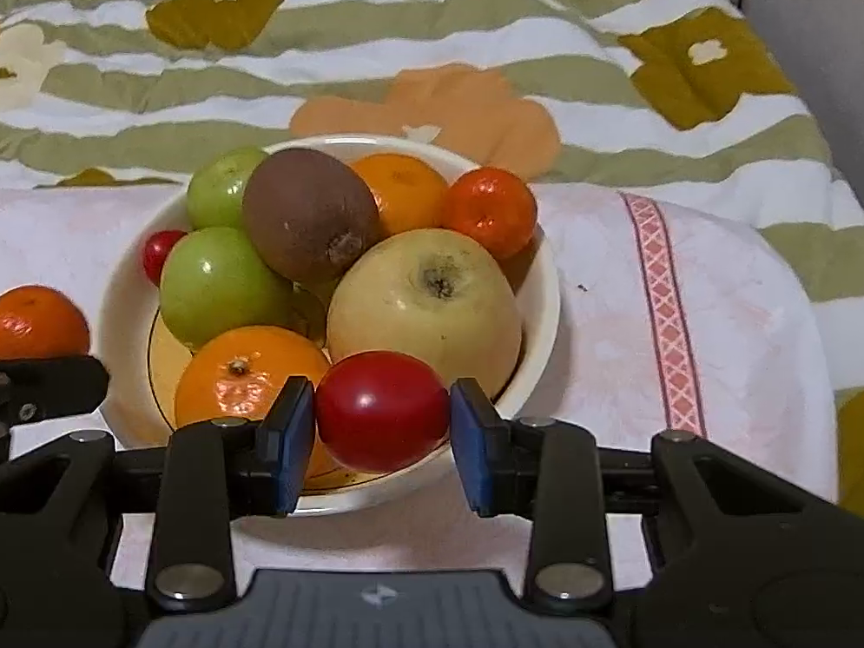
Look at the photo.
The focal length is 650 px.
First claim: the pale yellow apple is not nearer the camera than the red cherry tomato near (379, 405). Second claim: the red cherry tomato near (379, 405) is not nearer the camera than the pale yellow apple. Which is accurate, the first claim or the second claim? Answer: the first claim
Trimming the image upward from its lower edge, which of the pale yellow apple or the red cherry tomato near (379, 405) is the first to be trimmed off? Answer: the red cherry tomato
